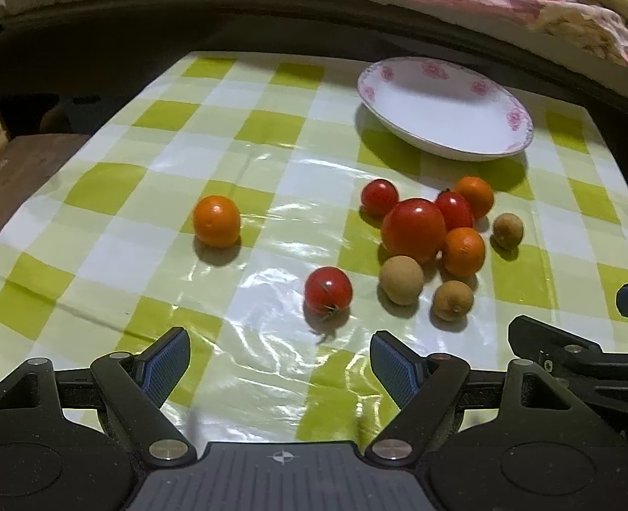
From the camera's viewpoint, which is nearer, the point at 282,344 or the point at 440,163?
the point at 282,344

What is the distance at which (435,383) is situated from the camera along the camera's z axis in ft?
0.285

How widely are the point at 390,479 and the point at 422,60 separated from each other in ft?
1.441

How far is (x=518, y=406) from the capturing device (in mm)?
69

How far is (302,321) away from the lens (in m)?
0.220

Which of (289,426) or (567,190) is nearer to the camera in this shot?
(289,426)

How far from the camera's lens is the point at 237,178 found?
0.291 m

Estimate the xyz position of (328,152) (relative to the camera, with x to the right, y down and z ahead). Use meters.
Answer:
(0.013, -0.089, 0.321)

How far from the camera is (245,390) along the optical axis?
19.0cm

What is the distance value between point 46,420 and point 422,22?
1.575 feet

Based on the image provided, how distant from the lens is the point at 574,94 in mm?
366

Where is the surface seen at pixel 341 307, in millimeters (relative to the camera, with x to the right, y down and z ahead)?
(15, 29, 213)

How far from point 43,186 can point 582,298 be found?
1.511ft

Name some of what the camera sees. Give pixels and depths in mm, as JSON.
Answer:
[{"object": "large tomato", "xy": [413, 229], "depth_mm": 231}, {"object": "white plate", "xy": [446, 110], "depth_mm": 369}, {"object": "green-and-white tablecloth", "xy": [162, 191], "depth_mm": 276}]

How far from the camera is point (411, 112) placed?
0.362 metres

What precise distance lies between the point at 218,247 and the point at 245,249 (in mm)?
19

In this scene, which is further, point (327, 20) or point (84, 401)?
point (327, 20)

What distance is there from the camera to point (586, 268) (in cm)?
25.7
